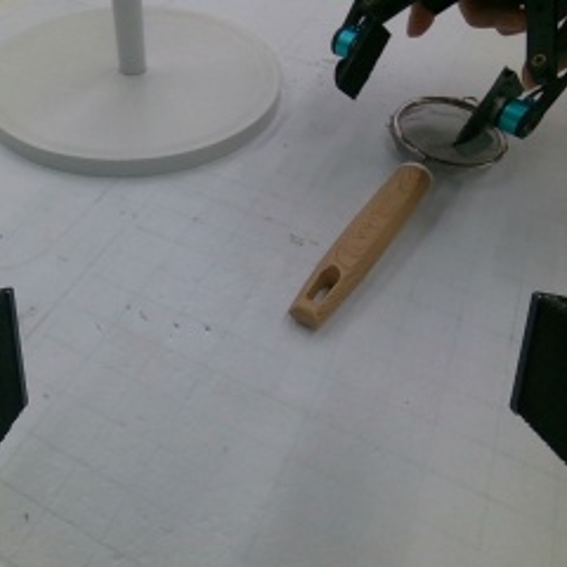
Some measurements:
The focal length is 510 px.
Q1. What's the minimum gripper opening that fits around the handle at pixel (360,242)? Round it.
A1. Something like 2 cm.

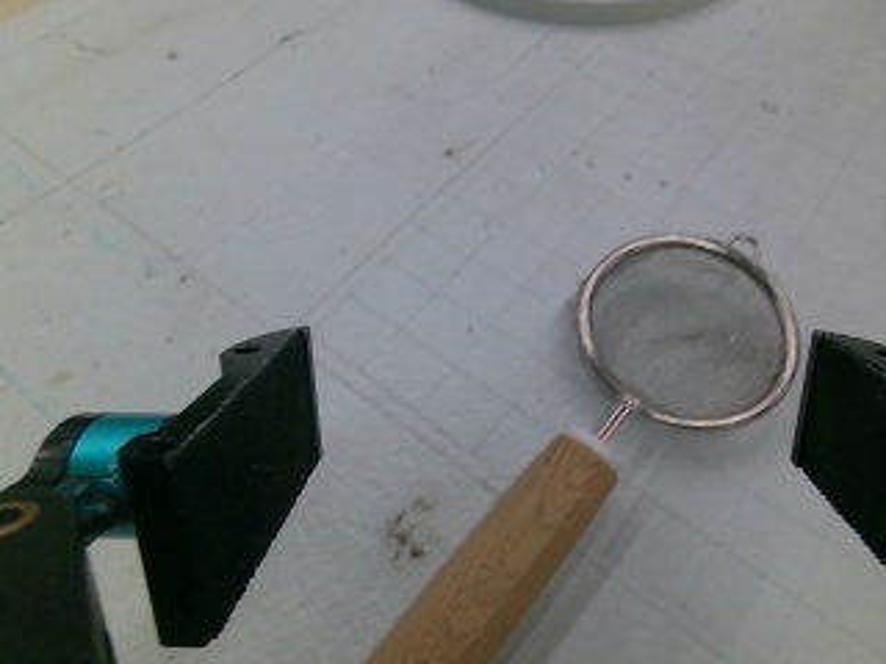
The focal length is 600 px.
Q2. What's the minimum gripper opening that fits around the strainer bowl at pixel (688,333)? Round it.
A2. Something like 8 cm.

